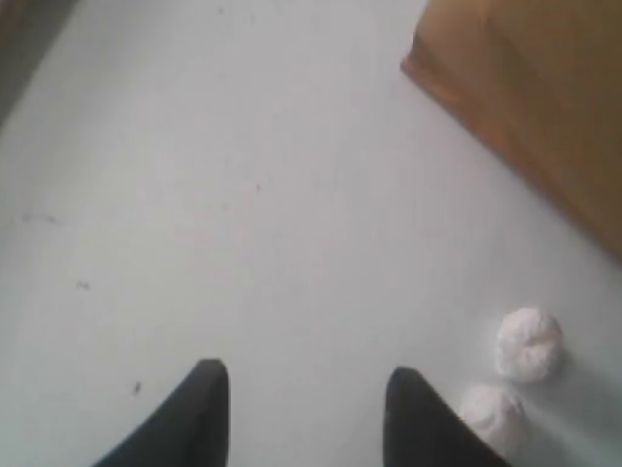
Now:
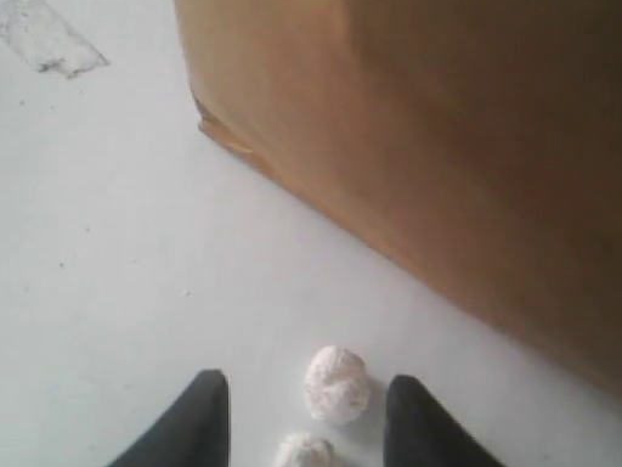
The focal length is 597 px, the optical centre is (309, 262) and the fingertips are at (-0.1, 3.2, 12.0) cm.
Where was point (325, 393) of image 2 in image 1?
[525, 353]
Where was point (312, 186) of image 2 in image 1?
[523, 143]
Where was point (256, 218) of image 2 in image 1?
[452, 169]
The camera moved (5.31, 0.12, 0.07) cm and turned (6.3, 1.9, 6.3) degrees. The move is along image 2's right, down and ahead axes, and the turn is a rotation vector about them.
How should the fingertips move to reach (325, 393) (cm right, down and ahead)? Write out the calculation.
In image 1: (525, 353)
Lens distortion: small
With the camera's turn undone = (525, 353) rotated by (-6.3, -1.9, -6.3) degrees = (519, 396)
Parallax in x = 519 - 325 = 194 px
Pixels from centre = 519 - 309 = 210 px
Depth = (focal length * move right - pixels from centre * move ahead) / parallax = (597 * 5.31 - 210 * 0.07) / 194 = (3170.07 - 14.7) / 194 = 3155.37 / 194 = 16.3 cm
Right of the camera = (x - centre x) * depth / focal length = (325 - 309) * 16.3 / 597 = 0.4 cm
Down from the camera = (y - centre y) * depth / focal length = (393 - 262) * 16.3 / 597 = 3.6 cm
From the fingertips = (right, down, depth) - fingertips = (0.4, 3.6, 16.3) - (-0.1, 3.2, 12.0) = (0.5, 0.4, 4.3) cm
Between the fingers? no
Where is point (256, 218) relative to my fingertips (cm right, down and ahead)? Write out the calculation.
In image 1: (452, 169)
Lens distortion: small
With the camera's turn undone = (452, 169) rotated by (-6.3, -1.9, -6.3) degrees = (422, 222)
Parallax in x = 422 - 256 = 166 px
Pixels from centre = 422 - 309 = 113 px
Depth = (focal length * move right - pixels from centre * move ahead) / parallax = (597 * 5.31 - 113 * 0.07) / 166 = (3170.07 - 7.91) / 166 = 3162.16 / 166 = 19.0 cm
Right of the camera = (x - centre x) * depth / focal length = (256 - 309) * 19.0 / 597 = -1.7 cm
Down from the camera = (y - centre y) * depth / focal length = (218 - 262) * 19.0 / 597 = -1.4 cm
From the fingertips = (right, down, depth) - fingertips = (-1.7, -1.4, 19.0) - (-0.1, 3.2, 12.0) = (-1.6, -4.6, 7.0) cm
Between the fingers? no
